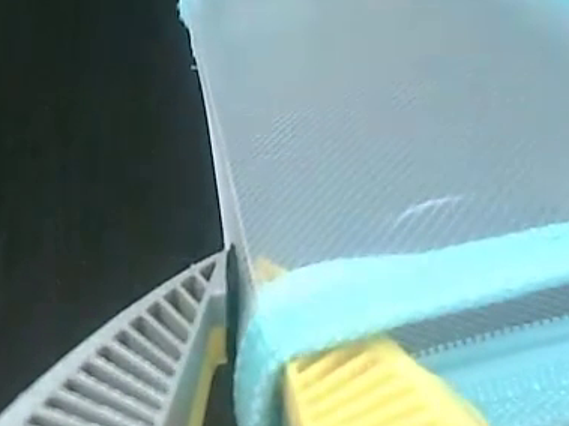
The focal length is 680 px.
The additional distance from the camera to the black worktop at column 20, row 48, beyond pixel column 308, row 303, is 16.9 cm.
The z-distance from the camera to pixel column 502, row 80 is 23.6 cm.
Measured from the camera, pixel column 509, row 198 is 20.4 cm away.
From the black worktop at column 20, row 48 to pixel column 207, row 324 it is 20.6 cm.
Comparing pixel column 90, row 69 with pixel column 207, row 324, the object at greater depth is pixel column 90, row 69.
